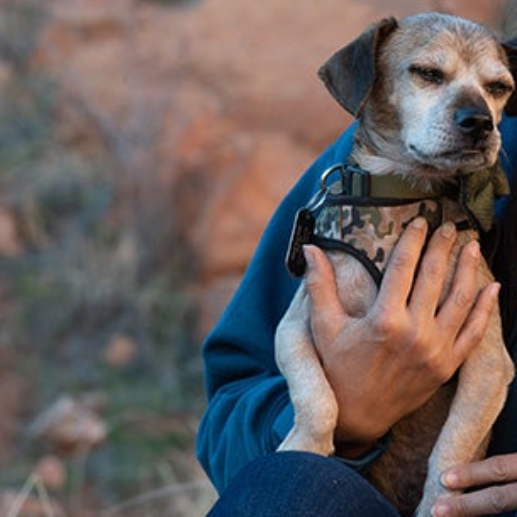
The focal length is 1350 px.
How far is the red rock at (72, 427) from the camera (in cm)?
631.2
